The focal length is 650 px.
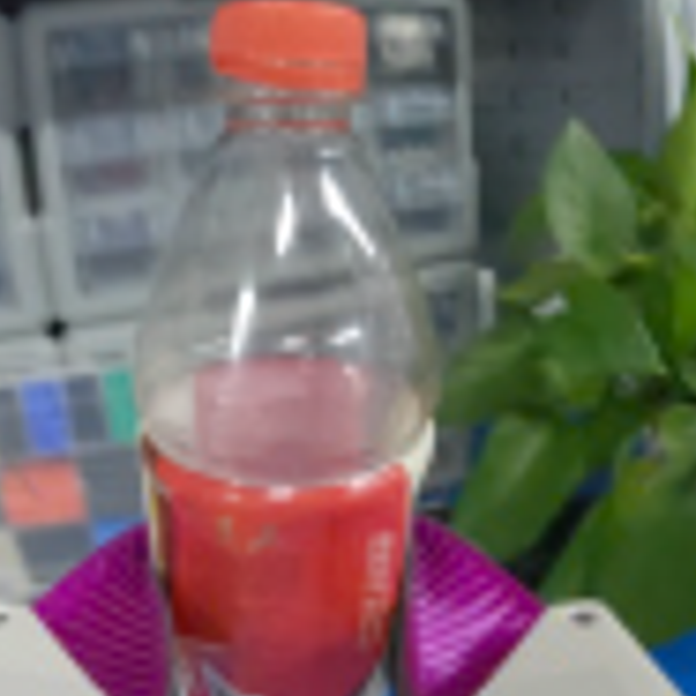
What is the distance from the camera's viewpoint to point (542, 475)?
29.8 cm

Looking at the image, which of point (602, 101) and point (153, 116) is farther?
point (602, 101)

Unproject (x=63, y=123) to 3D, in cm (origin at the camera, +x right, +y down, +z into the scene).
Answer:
(-15.2, -11.8, 31.2)

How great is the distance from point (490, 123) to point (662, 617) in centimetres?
48.5

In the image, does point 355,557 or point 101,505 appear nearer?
point 355,557

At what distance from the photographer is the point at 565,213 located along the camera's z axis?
0.286 m

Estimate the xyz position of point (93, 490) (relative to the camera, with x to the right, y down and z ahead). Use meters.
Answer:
(-0.137, 0.082, 0.337)

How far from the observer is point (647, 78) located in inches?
25.63

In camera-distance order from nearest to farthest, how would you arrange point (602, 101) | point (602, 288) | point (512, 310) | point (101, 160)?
point (602, 288) < point (101, 160) < point (512, 310) < point (602, 101)

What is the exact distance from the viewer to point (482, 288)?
1.480ft

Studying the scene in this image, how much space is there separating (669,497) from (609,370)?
62 millimetres

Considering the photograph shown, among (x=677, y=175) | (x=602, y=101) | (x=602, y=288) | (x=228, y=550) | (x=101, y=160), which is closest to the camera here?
(x=228, y=550)

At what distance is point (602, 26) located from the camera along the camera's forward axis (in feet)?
1.988

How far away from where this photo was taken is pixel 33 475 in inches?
12.81

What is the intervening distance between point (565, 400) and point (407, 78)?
217 millimetres

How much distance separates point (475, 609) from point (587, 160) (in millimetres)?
249

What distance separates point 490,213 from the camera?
2.060ft

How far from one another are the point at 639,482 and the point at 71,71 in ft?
1.124

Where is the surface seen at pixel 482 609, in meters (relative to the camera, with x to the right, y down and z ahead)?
(0.024, 0.046, 0.106)

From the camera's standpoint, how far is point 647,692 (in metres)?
0.075

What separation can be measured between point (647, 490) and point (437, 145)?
0.255 metres

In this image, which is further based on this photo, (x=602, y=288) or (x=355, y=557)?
(x=602, y=288)

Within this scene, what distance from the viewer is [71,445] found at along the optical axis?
1.086 ft
